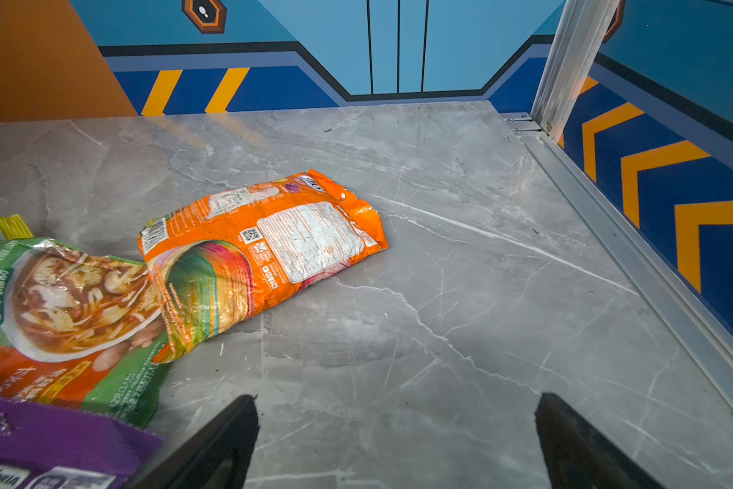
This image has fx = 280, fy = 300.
Relative to the gripper, where exactly is the purple plastic packet seen at x=71, y=455: left/right, above/below, ahead/behind (m)?
Answer:
Left 0.142m, down 0.046m, forward 0.013m
Distance from the jaw tips to the green packet seen at x=82, y=328 along the approach axis (m)?
Answer:
Around 0.081m
Where does the green packet seen at x=82, y=328 sit, left or right, with respect to the gripper?
Answer:
Left
